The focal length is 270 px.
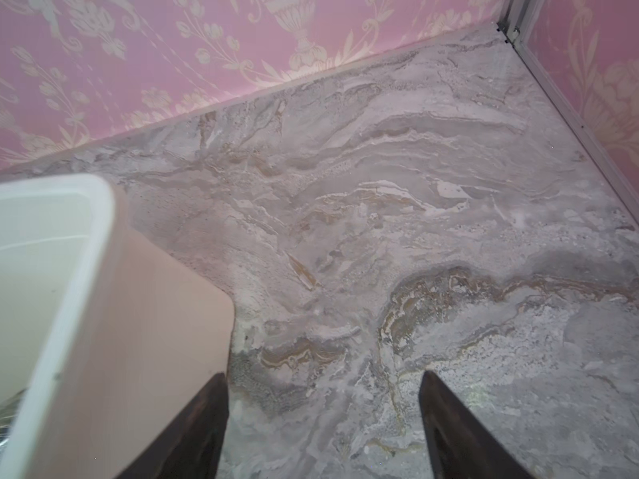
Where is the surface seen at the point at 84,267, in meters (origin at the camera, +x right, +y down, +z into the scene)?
(-0.115, 0.013, 0.131)

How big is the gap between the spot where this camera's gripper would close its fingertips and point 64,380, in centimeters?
10.7

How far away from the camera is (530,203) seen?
0.28 meters

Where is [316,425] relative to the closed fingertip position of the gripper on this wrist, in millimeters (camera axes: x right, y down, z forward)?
(-4, 105, 145)

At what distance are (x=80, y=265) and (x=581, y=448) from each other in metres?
0.34

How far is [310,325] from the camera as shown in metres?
0.28

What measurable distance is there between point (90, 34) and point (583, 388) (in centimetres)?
68.4

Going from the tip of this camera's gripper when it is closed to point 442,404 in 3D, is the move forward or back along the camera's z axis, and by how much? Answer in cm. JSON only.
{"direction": "back", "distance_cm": 1.7}

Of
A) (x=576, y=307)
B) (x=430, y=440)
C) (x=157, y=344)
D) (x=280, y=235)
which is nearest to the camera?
(x=430, y=440)

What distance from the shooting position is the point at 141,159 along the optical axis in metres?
0.45

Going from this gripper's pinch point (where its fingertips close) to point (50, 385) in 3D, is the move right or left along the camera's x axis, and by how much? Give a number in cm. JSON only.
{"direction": "left", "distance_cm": 10.8}

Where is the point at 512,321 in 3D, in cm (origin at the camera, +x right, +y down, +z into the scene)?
(17.1, 6.8, 23.8)

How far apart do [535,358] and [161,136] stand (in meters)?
0.58

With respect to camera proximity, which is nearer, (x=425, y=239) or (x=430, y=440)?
(x=430, y=440)

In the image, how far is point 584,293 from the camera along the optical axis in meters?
0.23

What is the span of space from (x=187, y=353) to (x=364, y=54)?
0.48 meters

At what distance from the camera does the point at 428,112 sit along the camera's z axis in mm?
355

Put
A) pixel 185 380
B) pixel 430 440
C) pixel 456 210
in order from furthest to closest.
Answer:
pixel 456 210 → pixel 185 380 → pixel 430 440

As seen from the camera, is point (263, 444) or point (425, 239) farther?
point (425, 239)

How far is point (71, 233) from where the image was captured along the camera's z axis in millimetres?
207

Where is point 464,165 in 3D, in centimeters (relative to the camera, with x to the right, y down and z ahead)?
(16.9, -8.1, 31.1)

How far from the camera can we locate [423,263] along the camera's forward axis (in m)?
0.28

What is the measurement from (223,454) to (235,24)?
0.50 m

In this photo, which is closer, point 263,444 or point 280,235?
point 263,444

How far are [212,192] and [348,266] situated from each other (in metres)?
0.23

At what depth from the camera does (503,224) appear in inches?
10.79

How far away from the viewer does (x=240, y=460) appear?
0.24 meters
